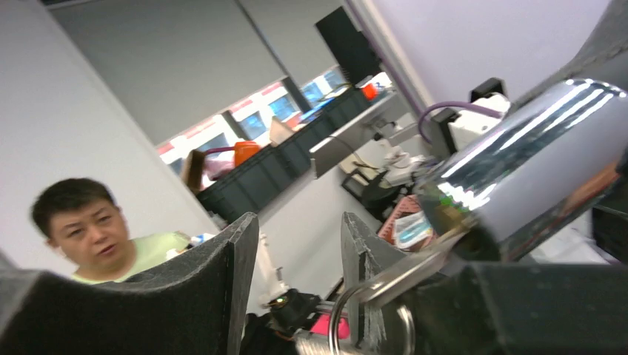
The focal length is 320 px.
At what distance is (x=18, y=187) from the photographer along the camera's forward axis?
1714 millimetres

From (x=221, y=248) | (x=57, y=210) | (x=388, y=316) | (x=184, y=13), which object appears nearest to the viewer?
(x=388, y=316)

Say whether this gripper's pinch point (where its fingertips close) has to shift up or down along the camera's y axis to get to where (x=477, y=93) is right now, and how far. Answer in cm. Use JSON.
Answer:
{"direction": "up", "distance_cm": 12.3}

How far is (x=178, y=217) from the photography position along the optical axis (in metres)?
2.084

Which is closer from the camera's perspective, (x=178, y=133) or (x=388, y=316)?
(x=388, y=316)

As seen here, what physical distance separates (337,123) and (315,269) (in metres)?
1.288

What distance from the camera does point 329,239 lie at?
2556 millimetres

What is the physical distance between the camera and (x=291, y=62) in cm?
318.0

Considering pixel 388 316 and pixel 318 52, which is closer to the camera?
pixel 388 316

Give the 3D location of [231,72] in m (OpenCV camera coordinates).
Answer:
(-0.720, -0.936, 2.773)

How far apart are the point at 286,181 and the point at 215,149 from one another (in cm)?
56.6

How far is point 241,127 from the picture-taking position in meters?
2.718

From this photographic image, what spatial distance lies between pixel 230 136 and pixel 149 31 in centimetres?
99.4

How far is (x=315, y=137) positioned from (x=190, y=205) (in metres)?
1.150

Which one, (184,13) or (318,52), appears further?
(318,52)

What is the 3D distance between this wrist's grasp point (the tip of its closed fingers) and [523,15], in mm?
597

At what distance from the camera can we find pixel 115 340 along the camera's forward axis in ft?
0.152

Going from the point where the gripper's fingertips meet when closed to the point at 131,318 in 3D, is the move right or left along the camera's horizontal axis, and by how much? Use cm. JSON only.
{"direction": "left", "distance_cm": 2.0}

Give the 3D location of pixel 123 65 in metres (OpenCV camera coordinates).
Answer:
(-1.371, -0.828, 2.280)

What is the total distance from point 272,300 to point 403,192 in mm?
836

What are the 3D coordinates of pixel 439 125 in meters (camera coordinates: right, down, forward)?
(0.148, -0.066, 0.380)

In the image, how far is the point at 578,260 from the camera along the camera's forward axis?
0.389m

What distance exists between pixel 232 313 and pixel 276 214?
2268mm

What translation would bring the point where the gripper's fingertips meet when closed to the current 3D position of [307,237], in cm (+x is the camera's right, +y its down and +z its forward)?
(-4.4, 41.2, 230.6)

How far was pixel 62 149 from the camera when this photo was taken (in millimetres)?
1856

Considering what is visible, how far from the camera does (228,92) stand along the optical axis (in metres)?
2.713

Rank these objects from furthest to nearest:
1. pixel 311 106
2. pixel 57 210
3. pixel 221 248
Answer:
pixel 311 106, pixel 57 210, pixel 221 248
